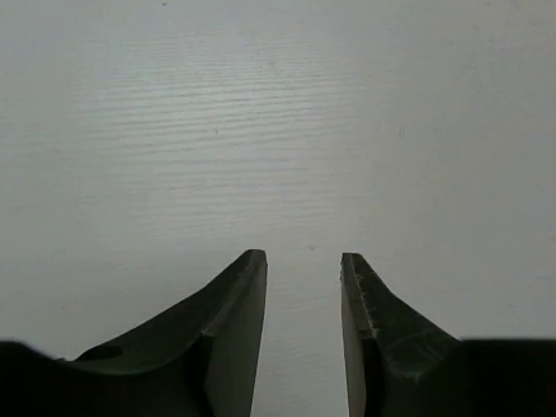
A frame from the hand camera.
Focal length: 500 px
What's the distance from my viewpoint to pixel (488,261) (centimetres)? Number only.
33
Pixel (467,137) is less than 70 centimeters from camera, true?
yes
Check whether pixel (338,303) lies at a greater depth than pixel (60,366).
yes
